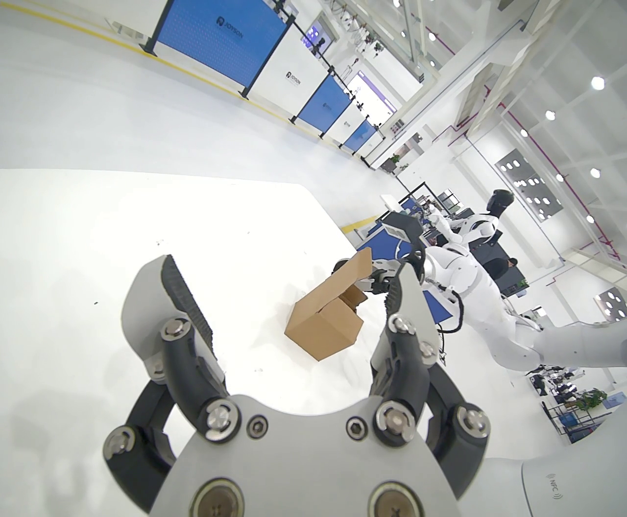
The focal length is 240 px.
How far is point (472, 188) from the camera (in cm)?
592.2
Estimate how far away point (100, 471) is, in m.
0.164
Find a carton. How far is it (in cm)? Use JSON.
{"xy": [324, 323], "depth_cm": 34.8}
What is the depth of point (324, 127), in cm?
490.6
